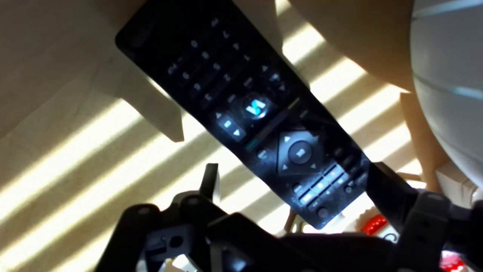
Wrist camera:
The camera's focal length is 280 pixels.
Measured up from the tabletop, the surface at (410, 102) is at 0.0 cm.
